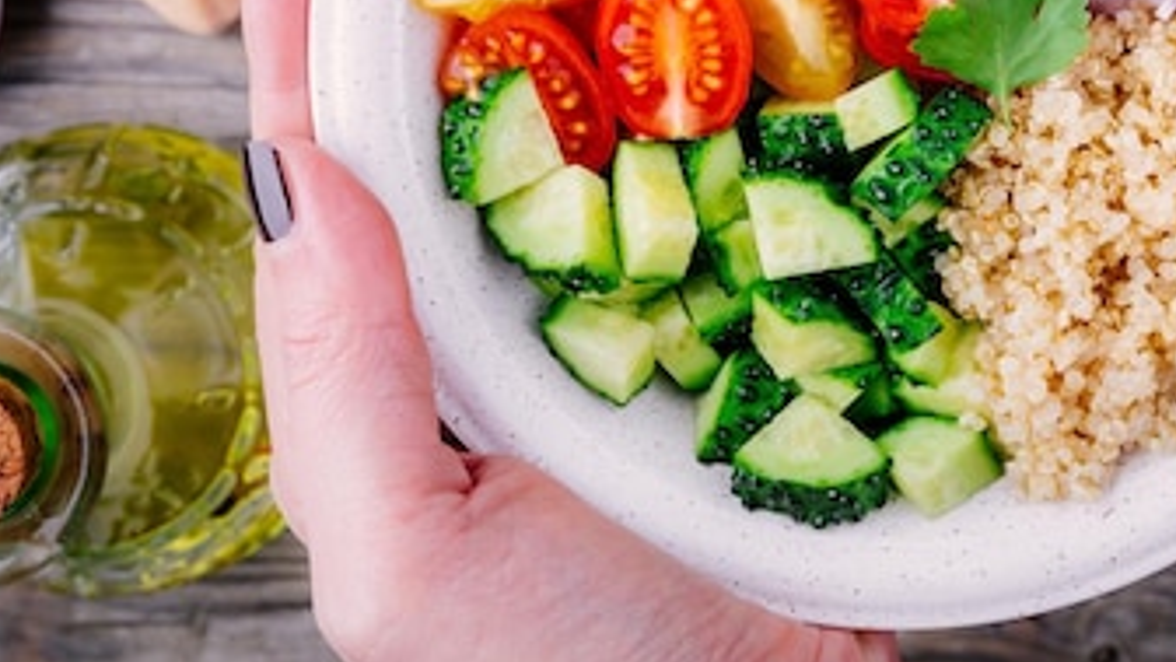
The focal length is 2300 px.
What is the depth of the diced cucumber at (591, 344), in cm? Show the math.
Opposite edges: (542, 337), (655, 337)
Physical size ~ 2.0 cm
Size in pixels = 655 - 542 = 113 px
Depth = focal length * physical size / size in pixels = 2300 * 2.0 / 113 = 40.7 cm
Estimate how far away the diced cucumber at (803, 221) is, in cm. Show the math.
Opposite edges: (751, 229), (873, 229)
Physical size ~ 2.1 cm
Size in pixels = 873 - 751 = 122 px
Depth = focal length * physical size / size in pixels = 2300 * 2.1 / 122 = 39.6 cm
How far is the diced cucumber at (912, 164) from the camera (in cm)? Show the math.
Opposite edges: (865, 213), (980, 98)
Physical size ~ 2.8 cm
Size in pixels = sqrt((980 - 865)**2 + (213 - 98)**2) = 163 px
Depth = focal length * physical size / size in pixels = 2300 * 2.8 / 163 = 39.5 cm
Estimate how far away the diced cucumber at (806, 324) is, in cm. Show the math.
Opposite edges: (750, 338), (872, 338)
Physical size ~ 2.2 cm
Size in pixels = 872 - 750 = 122 px
Depth = focal length * physical size / size in pixels = 2300 * 2.2 / 122 = 41.5 cm
